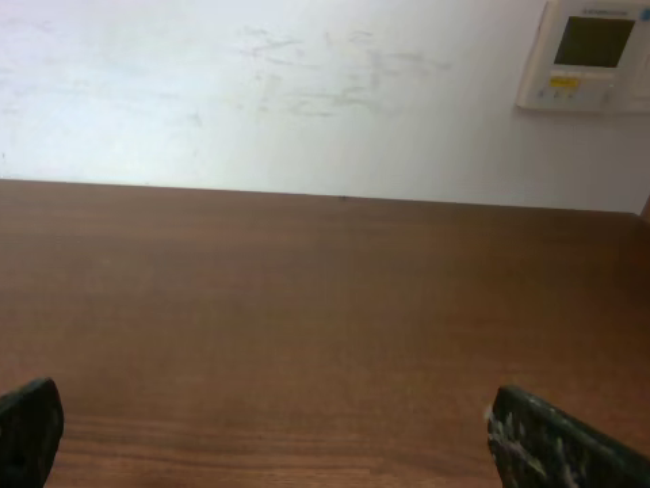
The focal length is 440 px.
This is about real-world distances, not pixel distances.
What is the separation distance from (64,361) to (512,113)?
591 millimetres

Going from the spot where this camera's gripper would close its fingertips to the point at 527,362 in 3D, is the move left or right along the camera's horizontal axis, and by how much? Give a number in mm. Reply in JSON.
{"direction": "right", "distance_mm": 175}

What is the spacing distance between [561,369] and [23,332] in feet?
1.43

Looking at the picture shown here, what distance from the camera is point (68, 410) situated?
0.900 ft

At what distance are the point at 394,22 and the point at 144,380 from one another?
47.8cm

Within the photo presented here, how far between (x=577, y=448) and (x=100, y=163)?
62.6 centimetres

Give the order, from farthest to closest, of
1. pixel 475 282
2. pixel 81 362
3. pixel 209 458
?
pixel 475 282
pixel 81 362
pixel 209 458

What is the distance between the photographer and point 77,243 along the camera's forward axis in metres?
0.45

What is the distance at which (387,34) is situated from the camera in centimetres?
53.9

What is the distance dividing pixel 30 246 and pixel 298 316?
0.30 meters

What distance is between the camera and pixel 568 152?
642 mm

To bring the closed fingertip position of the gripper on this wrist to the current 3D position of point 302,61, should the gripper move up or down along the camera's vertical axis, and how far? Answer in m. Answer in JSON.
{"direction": "up", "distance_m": 0.260}

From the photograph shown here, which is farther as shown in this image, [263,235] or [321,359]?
[263,235]

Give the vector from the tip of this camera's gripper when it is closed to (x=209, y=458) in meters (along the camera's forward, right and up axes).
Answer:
(0.167, -0.061, -0.096)

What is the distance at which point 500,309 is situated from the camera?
0.44 meters

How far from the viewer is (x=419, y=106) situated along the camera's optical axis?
58.7 cm

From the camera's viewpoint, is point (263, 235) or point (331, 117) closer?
point (263, 235)

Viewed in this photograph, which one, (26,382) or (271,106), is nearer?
(26,382)

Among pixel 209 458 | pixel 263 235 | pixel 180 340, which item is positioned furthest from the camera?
pixel 263 235

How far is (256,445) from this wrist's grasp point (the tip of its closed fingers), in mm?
206

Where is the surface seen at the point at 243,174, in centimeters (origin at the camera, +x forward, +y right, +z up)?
(60.6, -11.5, 9.7)

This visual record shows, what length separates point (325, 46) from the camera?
1.763 ft

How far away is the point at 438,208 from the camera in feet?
2.10

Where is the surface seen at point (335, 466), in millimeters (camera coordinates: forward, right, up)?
(270, 6, -137)

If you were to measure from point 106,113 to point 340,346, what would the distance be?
42.9 centimetres

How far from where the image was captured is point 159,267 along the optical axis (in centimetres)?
42.9

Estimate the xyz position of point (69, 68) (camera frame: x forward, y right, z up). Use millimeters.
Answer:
(512, -317, 218)
